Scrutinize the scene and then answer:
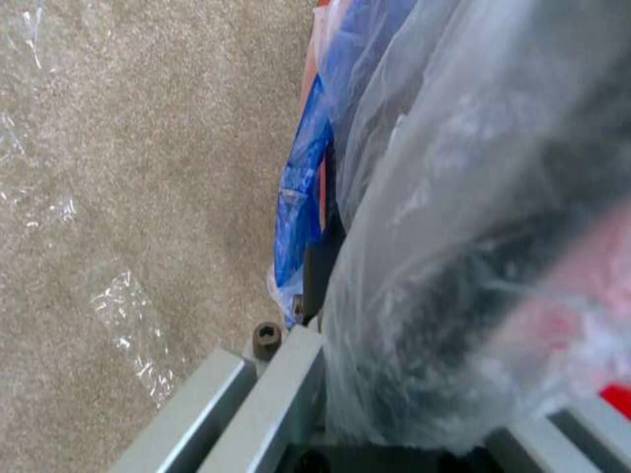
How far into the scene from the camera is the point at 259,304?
0.312 meters

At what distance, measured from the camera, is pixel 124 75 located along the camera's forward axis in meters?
0.282

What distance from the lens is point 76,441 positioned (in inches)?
10.98

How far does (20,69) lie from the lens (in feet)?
0.870

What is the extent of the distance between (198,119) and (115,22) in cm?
9.2

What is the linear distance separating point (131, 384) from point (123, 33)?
23.7 centimetres

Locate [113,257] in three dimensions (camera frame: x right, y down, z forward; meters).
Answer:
(-0.179, 0.015, 0.284)

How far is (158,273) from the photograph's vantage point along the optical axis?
0.958 feet

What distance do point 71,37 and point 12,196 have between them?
112mm

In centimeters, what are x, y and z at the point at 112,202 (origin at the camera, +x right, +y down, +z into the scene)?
(-18.0, -2.3, 28.2)

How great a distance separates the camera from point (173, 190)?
0.293 m

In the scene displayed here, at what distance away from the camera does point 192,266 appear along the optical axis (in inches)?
11.74

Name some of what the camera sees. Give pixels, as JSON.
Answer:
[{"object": "blue-edged liner", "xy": [298, 190]}]

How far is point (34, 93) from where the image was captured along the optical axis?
10.54 inches

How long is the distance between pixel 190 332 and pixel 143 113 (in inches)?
6.12
